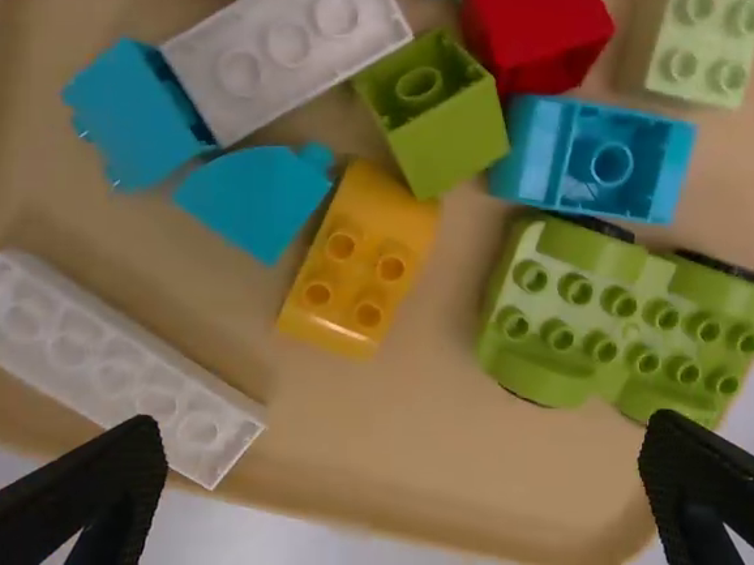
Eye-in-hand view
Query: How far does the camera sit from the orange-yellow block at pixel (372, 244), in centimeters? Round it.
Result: about 15 centimeters
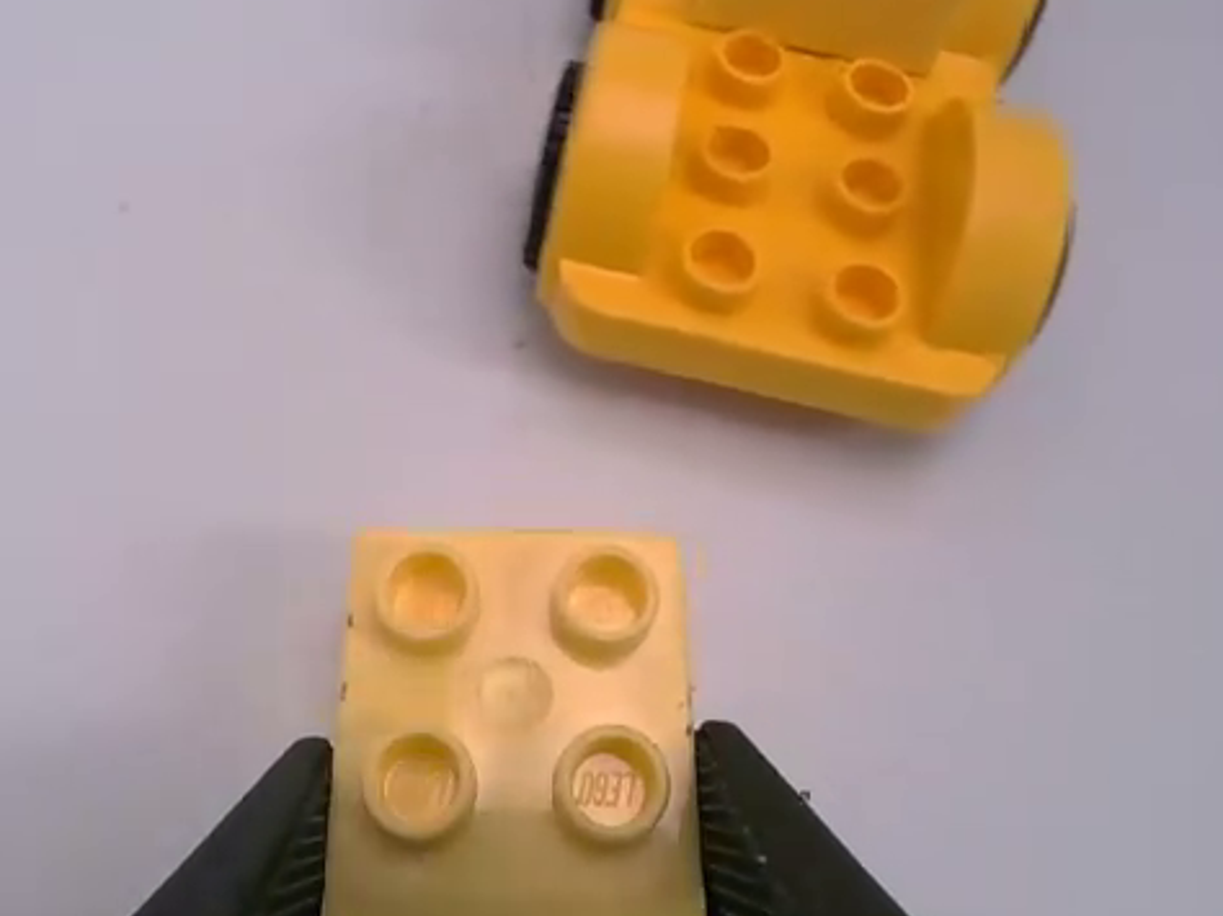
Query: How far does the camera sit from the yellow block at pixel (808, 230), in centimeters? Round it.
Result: about 12 centimeters
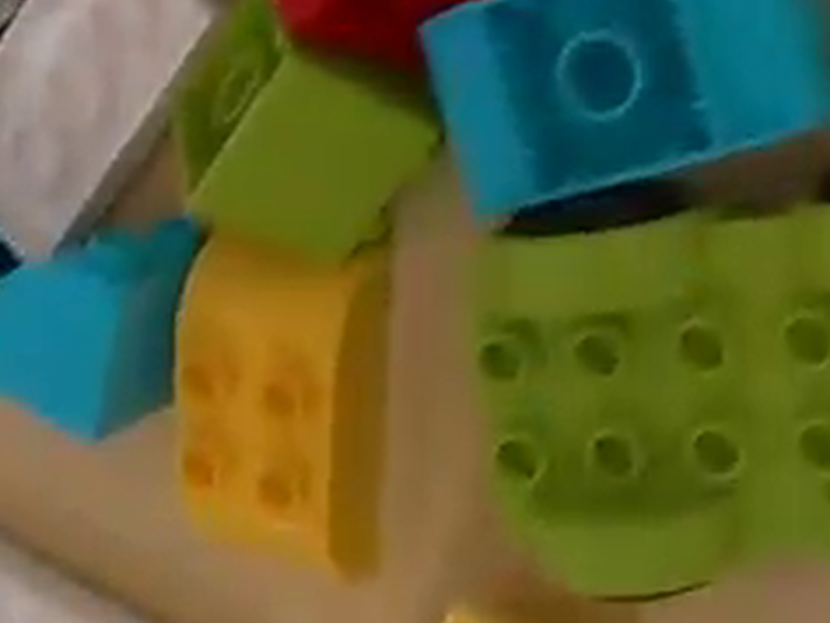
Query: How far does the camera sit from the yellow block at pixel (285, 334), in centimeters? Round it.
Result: about 23 centimeters
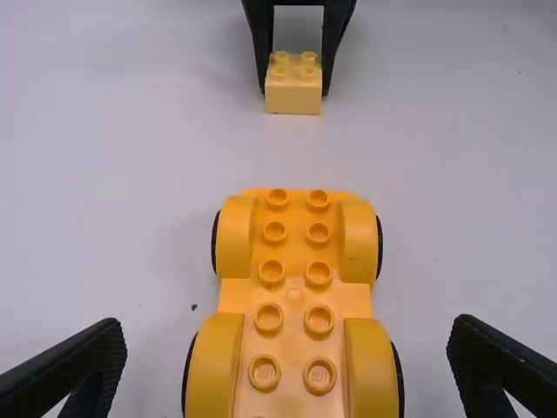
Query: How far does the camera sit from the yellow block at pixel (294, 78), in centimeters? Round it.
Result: about 19 centimeters
